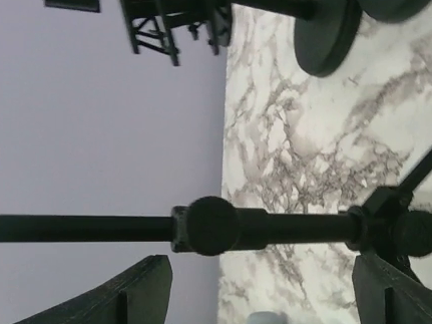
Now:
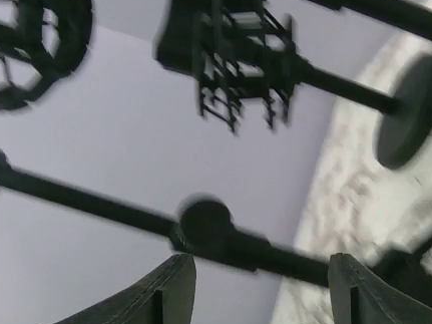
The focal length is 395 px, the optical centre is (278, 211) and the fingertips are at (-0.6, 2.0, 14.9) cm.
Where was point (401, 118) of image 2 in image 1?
[321, 22]
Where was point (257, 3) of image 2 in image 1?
out of view
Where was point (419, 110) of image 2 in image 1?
[342, 9]
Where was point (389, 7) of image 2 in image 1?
out of view
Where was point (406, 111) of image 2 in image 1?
[325, 13]
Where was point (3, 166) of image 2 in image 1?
out of view
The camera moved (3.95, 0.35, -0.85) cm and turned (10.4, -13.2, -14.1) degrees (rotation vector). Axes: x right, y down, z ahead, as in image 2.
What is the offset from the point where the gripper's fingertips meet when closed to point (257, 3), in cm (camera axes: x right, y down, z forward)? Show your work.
In image 1: out of view, so can't triangulate
Estimated depth: about 21.9 cm
Right of the camera: about -1.2 cm
Down from the camera: about -11.7 cm
Offset = (right, down, depth) - fingertips = (-1.2, -11.7, 21.9) - (-0.6, 2.0, 14.9) = (-0.6, -13.7, 7.0) cm
If I closed now, would that point be between the fingertips? no
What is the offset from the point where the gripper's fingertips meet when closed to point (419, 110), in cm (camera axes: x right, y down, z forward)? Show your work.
In image 1: (342, 9)
Lens distortion: small
With the camera's turn undone = (342, 9) rotated by (-10.4, 13.2, 14.1) degrees = (472, 113)
Parallax in x = 472 - 419 = 53 px
Pixels from centre = 472 - 278 = 194 px
Depth = (focal length * move right - pixels from centre * move ahead) / parallax = (395 * 3.95 - 194 * (-0.85)) / 53 = (1560.25 - (-164.9)) / 53 = 1725.15 / 53 = 32.6 cm
Right of the camera = (x - centre x) * depth / focal length = (419 - 278) * 32.6 / 395 = 11.6 cm
Down from the camera = (y - centre y) * depth / focal length = (110 - 211) * 32.6 / 395 = -8.3 cm
Offset = (right, down, depth) - fingertips = (11.6, -8.3, 32.6) - (-0.6, 2.0, 14.9) = (12.2, -10.3, 17.7) cm
If I closed now, would that point be between the fingertips? no
